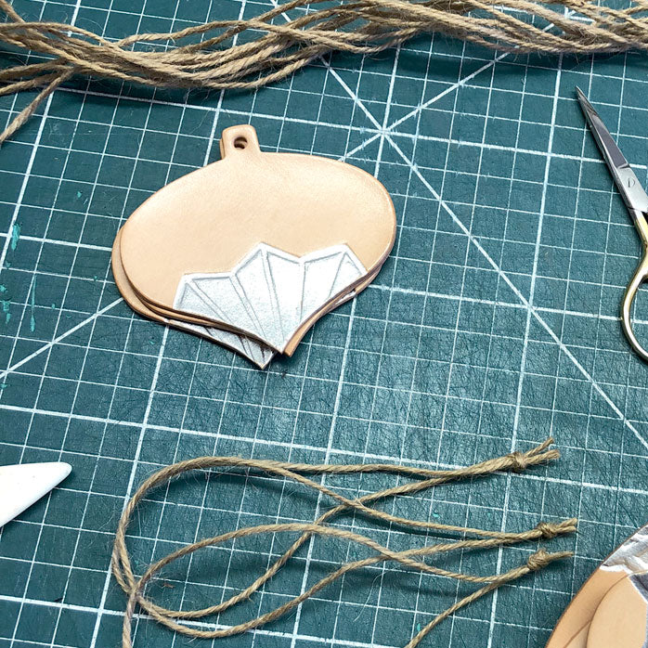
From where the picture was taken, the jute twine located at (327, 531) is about 339 millimetres away.
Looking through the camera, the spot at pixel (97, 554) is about 345 millimetres away.
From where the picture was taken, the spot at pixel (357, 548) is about 346 millimetres away.
